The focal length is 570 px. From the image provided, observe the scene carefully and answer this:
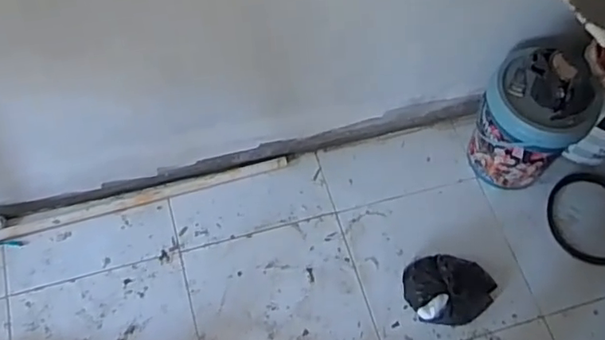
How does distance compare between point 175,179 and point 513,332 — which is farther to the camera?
point 175,179

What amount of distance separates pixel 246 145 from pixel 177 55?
1.241 ft

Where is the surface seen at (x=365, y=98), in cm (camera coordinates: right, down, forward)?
(21.2, -23.9, 192.5)

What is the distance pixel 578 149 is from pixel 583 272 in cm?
44.0

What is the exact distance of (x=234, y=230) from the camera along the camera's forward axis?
74.52 inches

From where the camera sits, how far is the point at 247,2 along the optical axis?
1690 millimetres

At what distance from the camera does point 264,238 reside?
187.7 centimetres

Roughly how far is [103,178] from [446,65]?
1.162m

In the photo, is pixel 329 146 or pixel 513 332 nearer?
pixel 513 332

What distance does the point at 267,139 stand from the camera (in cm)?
192.9

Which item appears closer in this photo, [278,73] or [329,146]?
[278,73]

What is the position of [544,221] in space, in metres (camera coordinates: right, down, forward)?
(0.824, 0.175, 1.915)

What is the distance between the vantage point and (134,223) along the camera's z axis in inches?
74.49

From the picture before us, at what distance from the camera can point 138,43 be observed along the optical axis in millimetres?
1624

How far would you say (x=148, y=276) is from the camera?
5.949ft

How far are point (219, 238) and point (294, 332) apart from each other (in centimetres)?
40.0

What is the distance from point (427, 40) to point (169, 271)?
1097mm

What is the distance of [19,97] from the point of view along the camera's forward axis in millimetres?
1570

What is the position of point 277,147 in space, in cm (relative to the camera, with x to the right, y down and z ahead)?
(-8.3, -7.5, 193.6)

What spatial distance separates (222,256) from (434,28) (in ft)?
3.229

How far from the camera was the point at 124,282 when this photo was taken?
1805 millimetres
